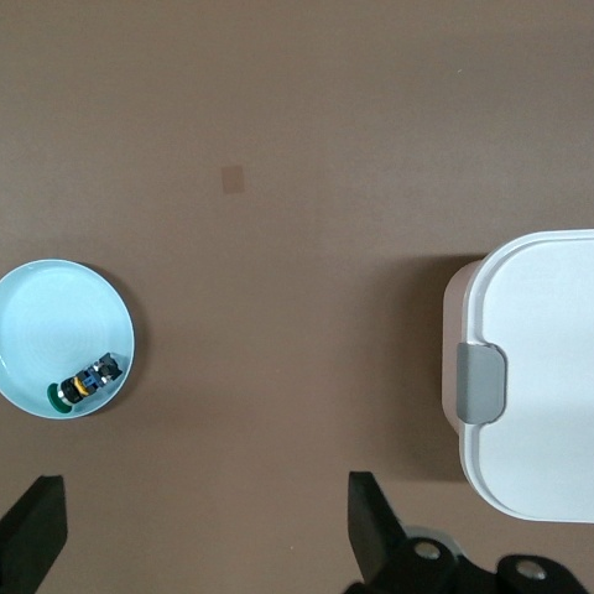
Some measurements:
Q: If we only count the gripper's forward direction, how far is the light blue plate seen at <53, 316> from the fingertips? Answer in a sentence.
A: Ignoring sideways offset, the light blue plate seen at <53, 316> is ahead of the fingertips along the gripper's pointing direction by 396 millimeters.
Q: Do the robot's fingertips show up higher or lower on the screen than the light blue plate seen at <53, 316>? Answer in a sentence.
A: The robot's fingertips are lower in the camera image.
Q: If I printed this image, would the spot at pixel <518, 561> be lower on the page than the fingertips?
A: Yes.
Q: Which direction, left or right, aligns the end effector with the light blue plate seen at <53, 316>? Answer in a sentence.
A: Compared with the jaws, the light blue plate seen at <53, 316> is off to the left.
